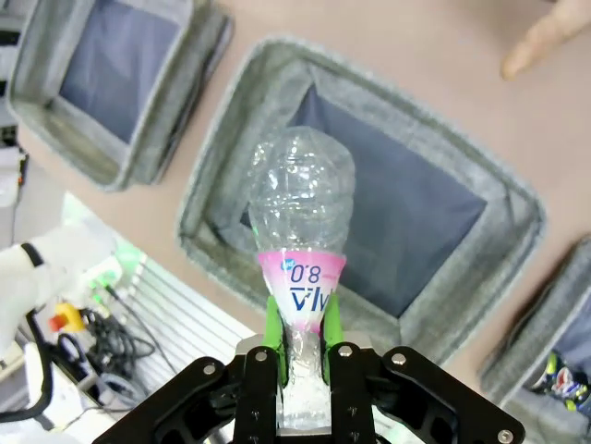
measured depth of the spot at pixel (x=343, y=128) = 31.2 centimeters
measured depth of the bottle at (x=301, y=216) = 12.7 centimeters
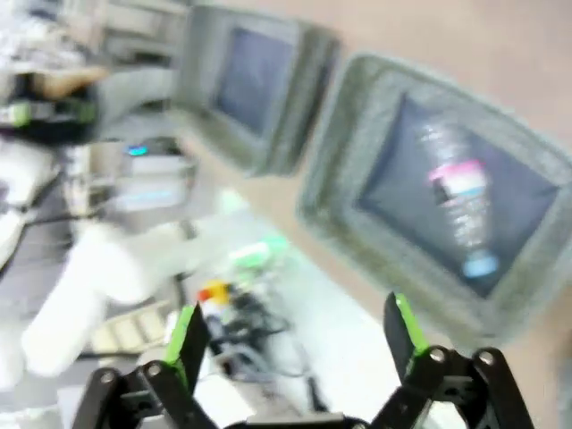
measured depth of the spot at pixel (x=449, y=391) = 8.6 centimeters
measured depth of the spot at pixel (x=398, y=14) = 33.0 centimeters
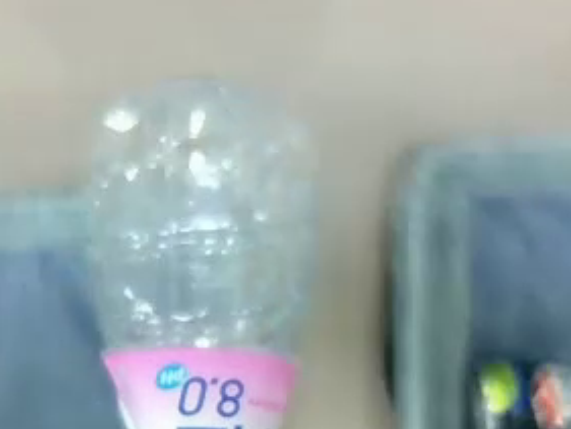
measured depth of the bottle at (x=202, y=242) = 13.1 centimeters
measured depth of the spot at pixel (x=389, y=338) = 44.9 centimeters
